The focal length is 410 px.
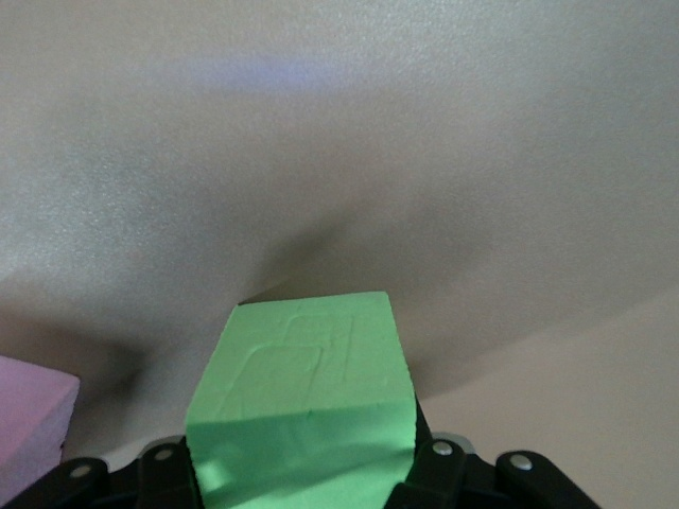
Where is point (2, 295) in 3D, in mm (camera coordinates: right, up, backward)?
(-128, -15, -154)

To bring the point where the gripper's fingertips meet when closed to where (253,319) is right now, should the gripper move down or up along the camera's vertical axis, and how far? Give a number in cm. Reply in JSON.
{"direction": "up", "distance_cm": 3.7}

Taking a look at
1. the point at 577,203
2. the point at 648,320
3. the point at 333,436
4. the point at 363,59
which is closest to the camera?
the point at 333,436

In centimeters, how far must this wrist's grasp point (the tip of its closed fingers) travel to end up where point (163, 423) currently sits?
7.1

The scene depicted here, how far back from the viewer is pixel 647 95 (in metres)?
0.133

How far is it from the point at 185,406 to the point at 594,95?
19.6cm

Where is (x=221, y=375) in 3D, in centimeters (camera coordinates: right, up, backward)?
(-3.4, -3.4, -11.7)

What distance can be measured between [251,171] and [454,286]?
0.086 metres

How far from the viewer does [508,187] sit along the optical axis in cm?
14.4

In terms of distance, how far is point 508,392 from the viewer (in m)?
0.179

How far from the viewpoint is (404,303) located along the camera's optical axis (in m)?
0.161

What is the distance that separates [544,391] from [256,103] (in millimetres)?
167

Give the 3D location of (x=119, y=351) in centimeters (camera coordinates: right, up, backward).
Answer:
(-9.0, -3.9, -16.5)

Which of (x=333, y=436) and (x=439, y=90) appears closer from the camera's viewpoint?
(x=333, y=436)

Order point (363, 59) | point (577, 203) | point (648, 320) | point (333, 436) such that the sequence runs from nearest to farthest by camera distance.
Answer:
point (333, 436) < point (363, 59) < point (577, 203) < point (648, 320)

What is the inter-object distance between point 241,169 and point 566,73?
0.110 metres

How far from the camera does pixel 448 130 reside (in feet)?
0.446

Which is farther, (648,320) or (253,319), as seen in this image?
(648,320)

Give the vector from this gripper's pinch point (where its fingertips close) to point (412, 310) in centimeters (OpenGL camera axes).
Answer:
(3.8, 3.8, 0.2)

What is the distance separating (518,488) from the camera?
96 millimetres

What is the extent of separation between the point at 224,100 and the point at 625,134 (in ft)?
0.440

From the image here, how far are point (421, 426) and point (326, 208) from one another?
78 mm

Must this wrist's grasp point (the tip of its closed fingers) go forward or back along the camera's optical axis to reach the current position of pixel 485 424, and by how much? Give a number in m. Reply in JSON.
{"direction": "forward", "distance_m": 0.022}

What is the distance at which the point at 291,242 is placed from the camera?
0.489ft

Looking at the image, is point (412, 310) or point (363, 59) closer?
point (363, 59)

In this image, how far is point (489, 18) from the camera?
0.124 metres

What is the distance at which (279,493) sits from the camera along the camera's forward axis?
0.108 metres
